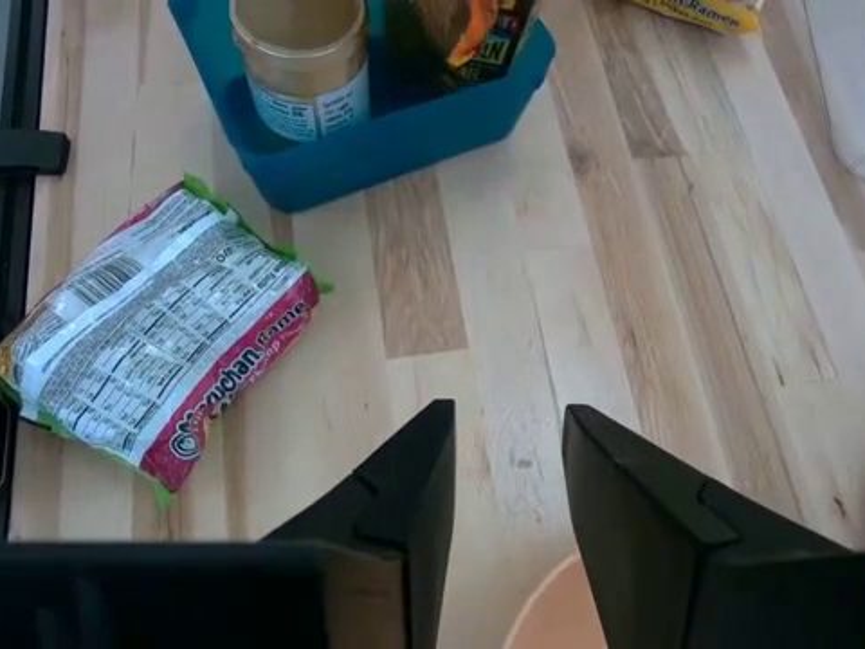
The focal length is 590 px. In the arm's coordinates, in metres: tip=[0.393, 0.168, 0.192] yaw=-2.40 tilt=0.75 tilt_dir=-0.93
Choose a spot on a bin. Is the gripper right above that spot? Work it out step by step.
Bin: at (404, 157)
Where the gripper would land: (442, 513)
Offset right in the picture ~ -0.028 m
Offset up in the picture ~ 0.196 m
Picture right, in the arm's axes = (cos(yaw), sin(yaw)) = (cos(-2.40), sin(-2.40)) = (-0.737, -0.675)
Picture up, in the arm's axes = (-sin(yaw), cos(yaw)) = (0.675, -0.737)
Move = offset right * picture right + offset up * picture up = -0.028 * (-0.737, -0.675) + 0.196 * (0.675, -0.737) = (0.153, -0.126) m
New position = tip + move = (0.393, 0.168) + (0.153, -0.126) = (0.546, 0.042) m
Length of the move = sqrt(0.153**2 + (-0.126)**2) = 0.198 m
Lined up (within 0.02 m)? 0.198 >= 0.02, so no
